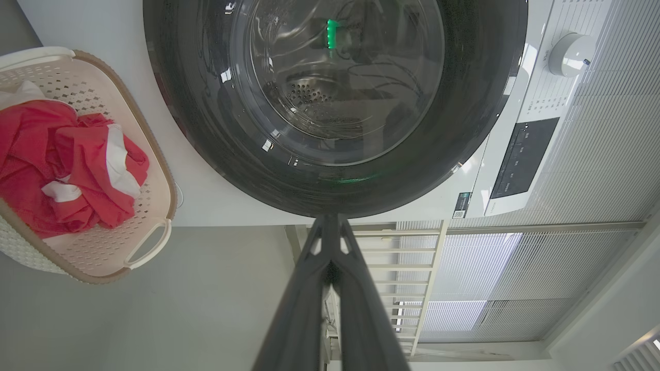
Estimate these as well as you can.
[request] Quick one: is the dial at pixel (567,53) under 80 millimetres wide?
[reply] Yes.
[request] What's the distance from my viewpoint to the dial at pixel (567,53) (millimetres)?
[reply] 328 millimetres.
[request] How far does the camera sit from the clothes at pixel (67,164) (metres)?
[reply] 0.326 metres.
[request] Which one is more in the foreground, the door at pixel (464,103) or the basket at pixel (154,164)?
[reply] The door.
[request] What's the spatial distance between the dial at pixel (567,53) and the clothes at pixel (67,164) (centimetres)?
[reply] 70.3 centimetres.
